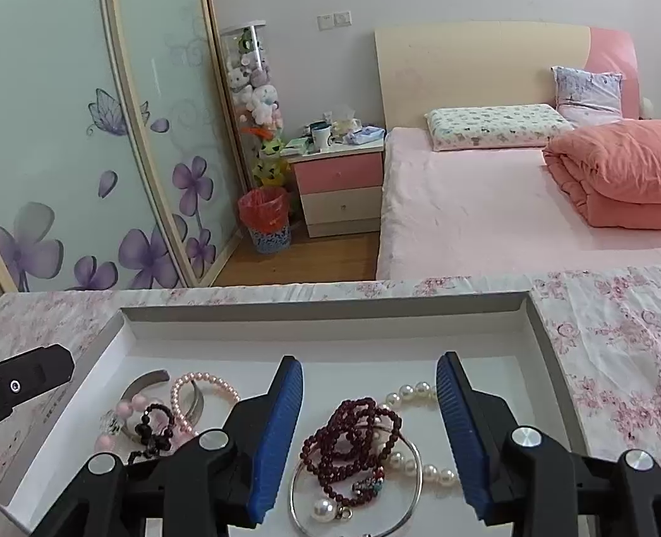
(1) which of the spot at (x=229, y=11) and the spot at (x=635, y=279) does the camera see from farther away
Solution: The spot at (x=229, y=11).
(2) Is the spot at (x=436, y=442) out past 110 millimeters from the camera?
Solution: Yes.
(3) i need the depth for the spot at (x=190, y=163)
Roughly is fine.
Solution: ~1740 millimeters.
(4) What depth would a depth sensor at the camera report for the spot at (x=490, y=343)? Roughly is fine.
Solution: ~237 millimeters.
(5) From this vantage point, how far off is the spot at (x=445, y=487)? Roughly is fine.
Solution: ~165 millimeters.
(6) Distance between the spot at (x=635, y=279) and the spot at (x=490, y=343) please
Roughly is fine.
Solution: ~163 millimeters.
